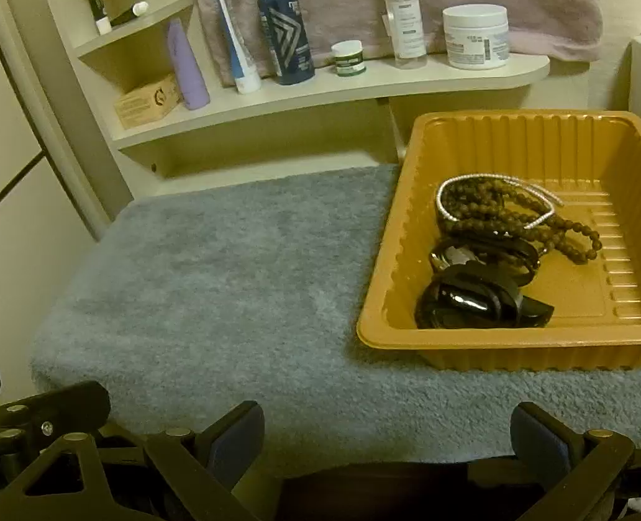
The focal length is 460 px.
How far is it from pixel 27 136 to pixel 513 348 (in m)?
0.687

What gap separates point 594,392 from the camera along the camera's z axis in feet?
0.795

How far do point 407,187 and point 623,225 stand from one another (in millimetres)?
190

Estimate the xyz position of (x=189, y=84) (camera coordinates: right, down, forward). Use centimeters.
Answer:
(-15.6, -20.3, 49.5)

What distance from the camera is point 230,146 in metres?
0.618

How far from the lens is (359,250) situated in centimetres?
39.4

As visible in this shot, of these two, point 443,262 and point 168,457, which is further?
point 443,262

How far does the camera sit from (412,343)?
227 millimetres

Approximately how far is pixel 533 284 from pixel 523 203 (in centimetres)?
10.0

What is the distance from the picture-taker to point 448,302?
267mm

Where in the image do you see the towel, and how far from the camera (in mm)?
(214, 265), 433 mm

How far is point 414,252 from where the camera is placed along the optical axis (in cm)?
30.7

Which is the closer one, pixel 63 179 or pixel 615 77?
pixel 615 77

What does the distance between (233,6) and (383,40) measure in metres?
0.175

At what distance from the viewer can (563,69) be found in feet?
1.446

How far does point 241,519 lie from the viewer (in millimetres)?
60

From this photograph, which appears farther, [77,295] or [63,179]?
[63,179]

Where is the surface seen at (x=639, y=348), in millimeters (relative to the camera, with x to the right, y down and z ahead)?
(177, 47, 211)

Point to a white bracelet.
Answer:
(445,200)
